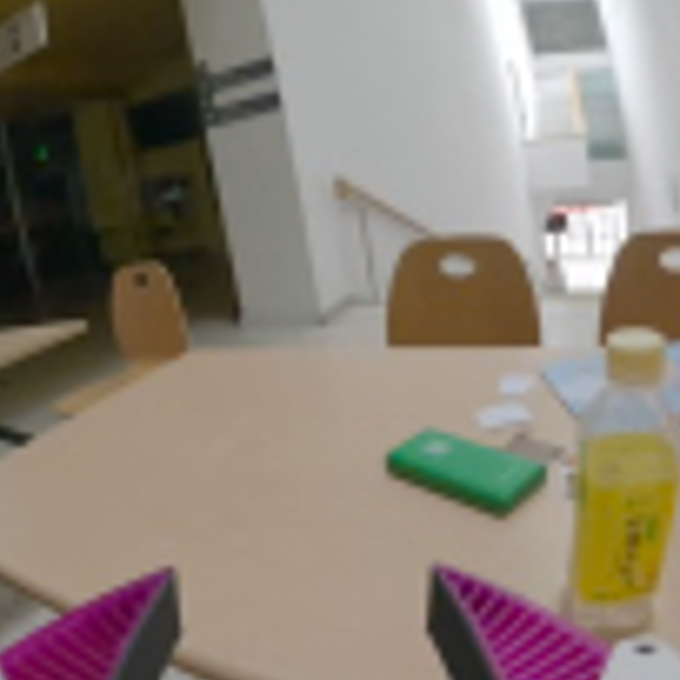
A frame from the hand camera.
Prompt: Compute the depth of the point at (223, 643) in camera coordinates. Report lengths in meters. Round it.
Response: The camera is 0.34 m from the point at (223, 643).

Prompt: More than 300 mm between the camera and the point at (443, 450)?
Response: yep

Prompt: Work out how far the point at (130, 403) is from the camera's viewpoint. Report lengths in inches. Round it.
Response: The camera is 32 in from the point at (130, 403).

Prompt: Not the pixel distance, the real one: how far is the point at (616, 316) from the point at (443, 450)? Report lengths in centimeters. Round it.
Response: Looks like 78 cm.

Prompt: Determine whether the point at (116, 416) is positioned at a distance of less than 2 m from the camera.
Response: yep

